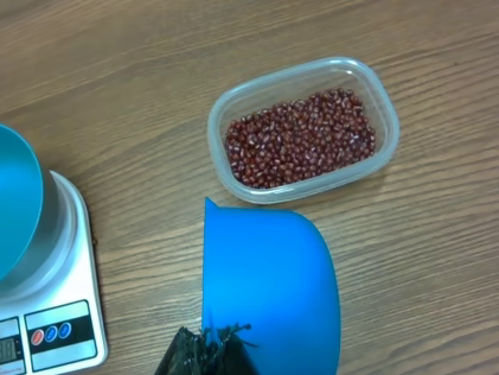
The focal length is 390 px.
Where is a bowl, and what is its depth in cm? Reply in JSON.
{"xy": [293, 83], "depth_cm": 36.3}
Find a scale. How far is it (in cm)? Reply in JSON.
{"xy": [26, 330], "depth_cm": 37.3}
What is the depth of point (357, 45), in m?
0.43
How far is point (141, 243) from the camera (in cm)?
40.3
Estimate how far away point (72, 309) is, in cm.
37.1
